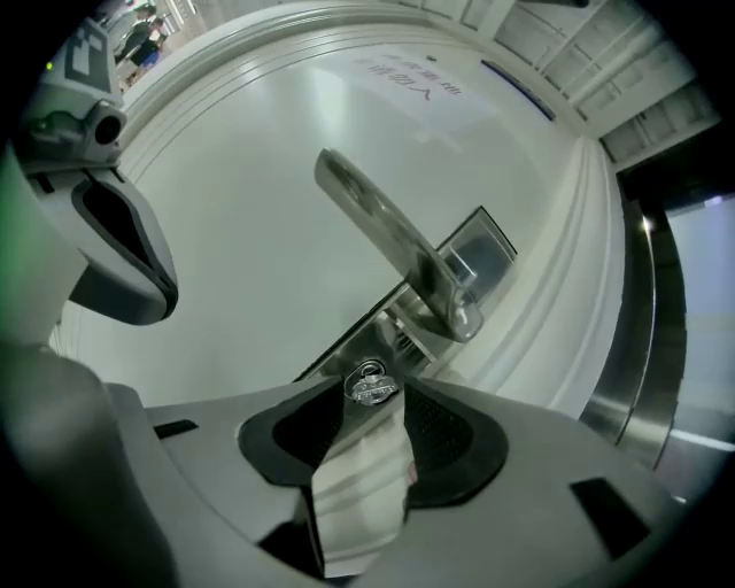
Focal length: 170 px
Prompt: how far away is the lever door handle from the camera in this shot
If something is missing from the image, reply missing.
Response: Approximately 83 mm

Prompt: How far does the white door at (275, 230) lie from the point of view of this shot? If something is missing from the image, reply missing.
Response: Approximately 142 mm

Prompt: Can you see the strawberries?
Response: No

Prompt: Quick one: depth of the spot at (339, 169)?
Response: Approximately 77 mm

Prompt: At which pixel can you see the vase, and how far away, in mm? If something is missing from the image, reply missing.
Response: missing

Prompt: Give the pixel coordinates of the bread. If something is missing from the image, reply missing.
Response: missing

